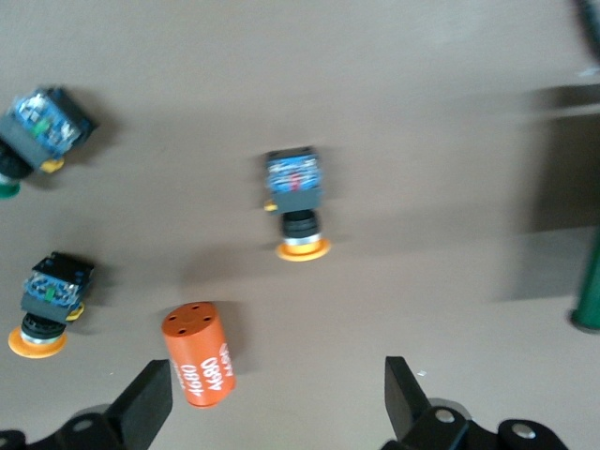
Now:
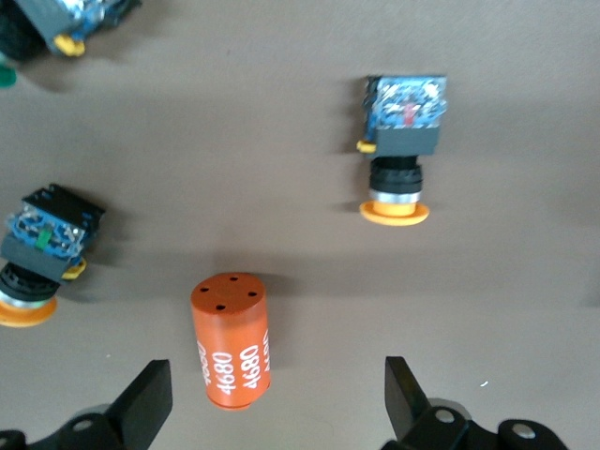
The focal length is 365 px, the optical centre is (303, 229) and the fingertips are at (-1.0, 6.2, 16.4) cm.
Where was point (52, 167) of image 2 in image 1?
[51, 241]
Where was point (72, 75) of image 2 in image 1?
[59, 176]
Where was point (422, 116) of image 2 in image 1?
[305, 182]
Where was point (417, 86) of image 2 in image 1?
[297, 162]
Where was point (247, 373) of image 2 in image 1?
[210, 379]
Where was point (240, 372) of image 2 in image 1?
[204, 378]
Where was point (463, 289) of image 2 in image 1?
[383, 298]
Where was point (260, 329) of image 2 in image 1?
[216, 345]
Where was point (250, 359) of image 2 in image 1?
[211, 368]
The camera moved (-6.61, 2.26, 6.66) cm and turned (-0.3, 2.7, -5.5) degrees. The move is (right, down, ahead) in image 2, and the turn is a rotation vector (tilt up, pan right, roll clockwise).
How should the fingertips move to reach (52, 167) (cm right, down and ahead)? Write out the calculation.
Same point in image 1: (51, 241)
Lens distortion: small
With the camera's turn undone = (51, 241) rotated by (0.3, -2.7, 5.5) degrees = (25, 214)
Shift in y = 214 - 167 = 47 px
Pixels from centre = 214 - 229 = -15 px
Depth = (focal length * move down - pixels from centre * move ahead) / shift = (365 * 2.26 - (-15) * 6.66) / 47 = (824.9 - (-99.9)) / 47 = 924.8 / 47 = 19.7 cm
Right of the camera ~ -13.7 cm
Down from the camera ~ -3.4 cm
From the fingertips = (right, down, depth) - fingertips = (-13.7, -3.4, 19.7) - (-1.0, 6.2, 16.4) = (-12.7, -9.6, 3.3) cm
Between the fingers? no
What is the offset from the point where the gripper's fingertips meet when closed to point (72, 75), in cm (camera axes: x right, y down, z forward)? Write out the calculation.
Same point in image 1: (59, 176)
Lens distortion: small
With the camera's turn undone = (59, 176) rotated by (0.3, -2.7, 5.5) degrees = (40, 147)
Shift in y = 147 - 75 = 72 px
Pixels from centre = 147 - 229 = -82 px
Depth = (focal length * move down - pixels from centre * move ahead) / shift = (365 * 2.26 - (-82) * 6.66) / 72 = (824.9 - (-546.12)) / 72 = 1371.02 / 72 = 19.0 cm
Right of the camera ~ -12.2 cm
Down from the camera ~ -8.1 cm
From the fingertips = (right, down, depth) - fingertips = (-12.2, -8.1, 19.0) - (-1.0, 6.2, 16.4) = (-11.2, -14.3, 2.6) cm
Between the fingers? no
